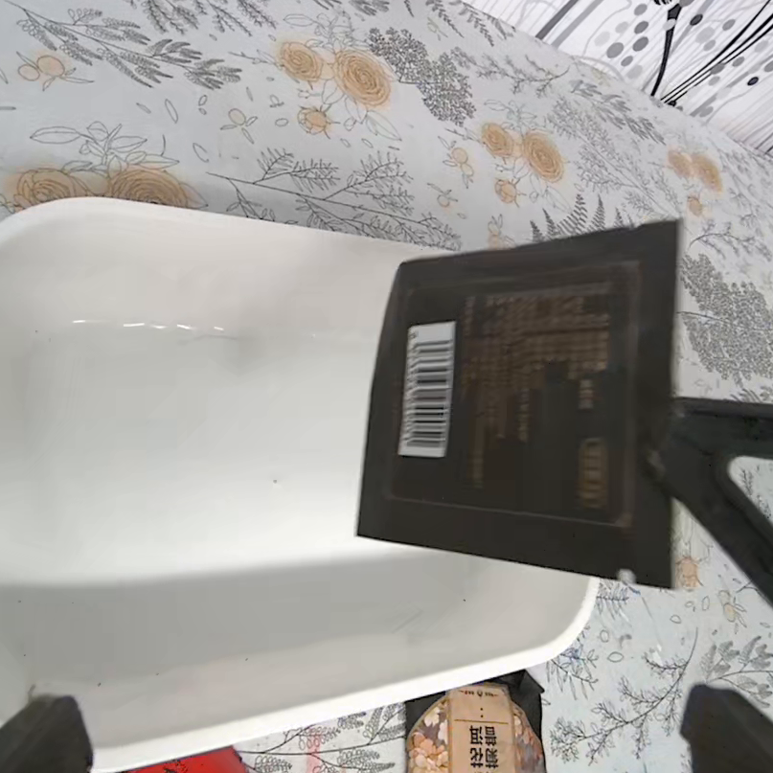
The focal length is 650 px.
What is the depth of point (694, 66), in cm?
57.4
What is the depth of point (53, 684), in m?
0.215
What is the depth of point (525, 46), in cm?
50.6
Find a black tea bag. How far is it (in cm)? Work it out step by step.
Position in the image: (522, 403)
Edge pixels: (515, 562), (520, 248)
Apparent span = √((520 - 515)² + (562 - 248)²) = 314 px
True span ≈ 7.5 cm
Distance = focal length × true span / apparent span = 650 × 7.5 / 314 = 15.5 cm
